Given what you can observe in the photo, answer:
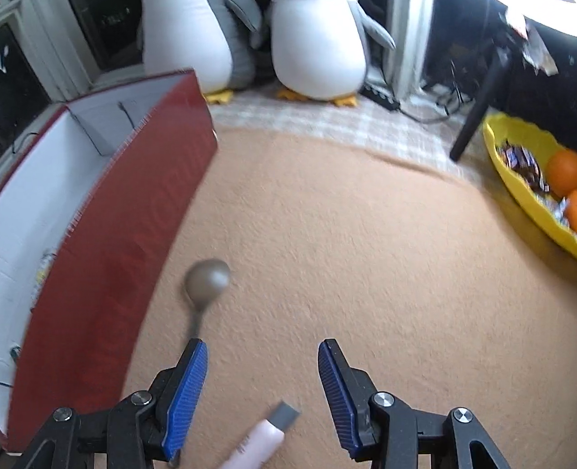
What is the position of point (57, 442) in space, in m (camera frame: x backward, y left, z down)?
(-0.037, 0.061, 0.053)

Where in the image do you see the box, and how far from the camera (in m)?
[117,254], 0.155 m

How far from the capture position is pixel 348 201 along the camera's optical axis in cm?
24.6

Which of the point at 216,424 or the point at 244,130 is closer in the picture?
the point at 216,424

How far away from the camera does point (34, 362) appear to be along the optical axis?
0.275 feet

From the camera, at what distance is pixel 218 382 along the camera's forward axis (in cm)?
16.5

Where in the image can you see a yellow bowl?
[499, 142]

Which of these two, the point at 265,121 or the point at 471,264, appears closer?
the point at 471,264

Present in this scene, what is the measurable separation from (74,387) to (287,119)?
1.124ft

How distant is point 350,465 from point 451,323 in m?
0.13

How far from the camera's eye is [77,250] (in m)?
0.12

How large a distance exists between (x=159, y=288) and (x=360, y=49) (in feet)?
1.13

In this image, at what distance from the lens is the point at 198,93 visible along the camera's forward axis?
0.23 m

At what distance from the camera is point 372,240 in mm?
223

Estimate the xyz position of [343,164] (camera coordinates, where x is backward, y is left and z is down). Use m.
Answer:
(-0.273, -0.056, -0.072)

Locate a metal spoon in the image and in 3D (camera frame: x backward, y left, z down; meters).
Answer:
(208, 281), at (-0.198, 0.060, 0.034)

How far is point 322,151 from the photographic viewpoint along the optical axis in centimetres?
28.4

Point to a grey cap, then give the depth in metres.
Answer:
[284,415], 0.141 metres

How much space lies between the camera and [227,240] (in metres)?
0.23

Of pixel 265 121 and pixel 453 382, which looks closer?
pixel 453 382

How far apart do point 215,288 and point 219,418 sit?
0.10 meters
